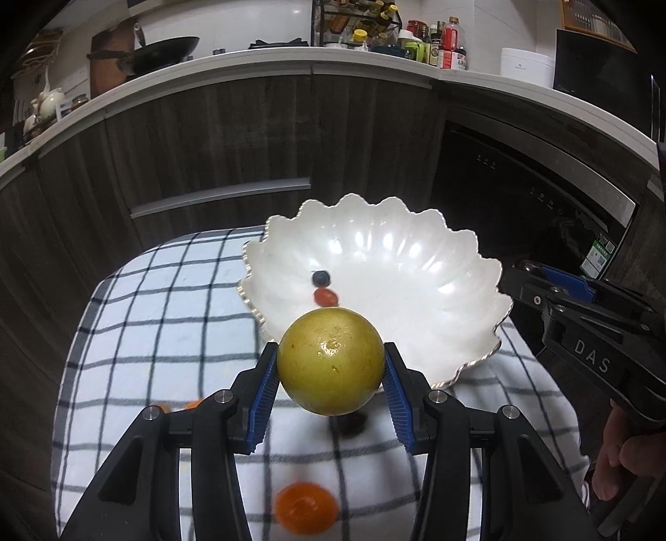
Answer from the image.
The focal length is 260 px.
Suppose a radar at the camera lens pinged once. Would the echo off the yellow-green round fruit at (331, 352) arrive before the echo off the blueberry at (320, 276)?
yes
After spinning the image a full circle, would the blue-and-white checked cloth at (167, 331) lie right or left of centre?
left
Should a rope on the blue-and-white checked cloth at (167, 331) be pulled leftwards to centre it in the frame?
no
